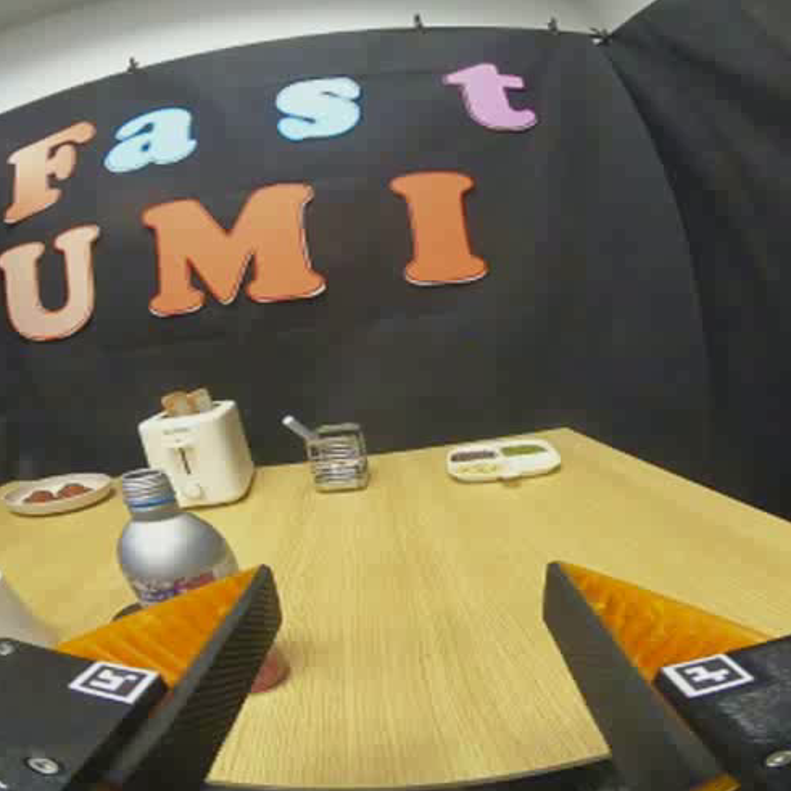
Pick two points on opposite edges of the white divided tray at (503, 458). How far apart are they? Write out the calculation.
Real size ~ 16.0 cm
Edge pixels: (446, 465), (560, 455)
Apparent size = sqrt((560 - 446)**2 + (465 - 455)**2) = 114 px
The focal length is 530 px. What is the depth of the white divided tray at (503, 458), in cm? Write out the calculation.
Depth = focal length * real size / apparent size = 530 * 16.0 / 114 = 74.4 cm
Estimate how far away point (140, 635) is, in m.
0.10
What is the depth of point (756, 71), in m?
0.62
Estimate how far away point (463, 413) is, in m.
1.00
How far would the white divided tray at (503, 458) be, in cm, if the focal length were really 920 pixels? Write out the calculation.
Depth = focal length * real size / apparent size = 920 * 16.0 / 114 = 129.1 cm
